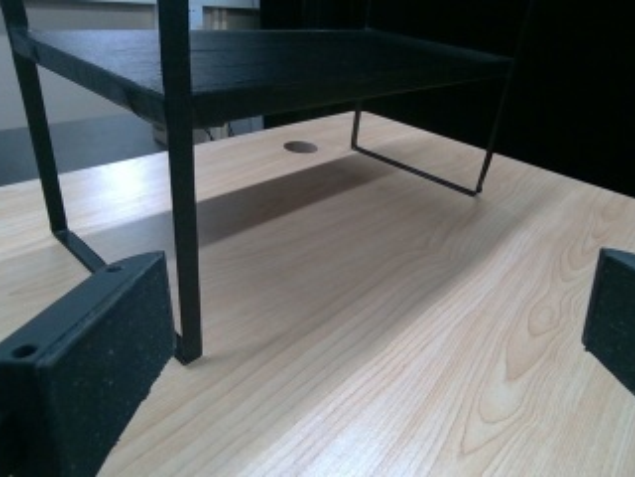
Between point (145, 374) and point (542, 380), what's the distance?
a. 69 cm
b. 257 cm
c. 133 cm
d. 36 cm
d

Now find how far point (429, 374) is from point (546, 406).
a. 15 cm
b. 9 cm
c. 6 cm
b

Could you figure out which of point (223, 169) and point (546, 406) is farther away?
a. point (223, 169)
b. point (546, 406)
a

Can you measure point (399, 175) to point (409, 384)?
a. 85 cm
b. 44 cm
b

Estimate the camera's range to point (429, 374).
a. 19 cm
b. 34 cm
b

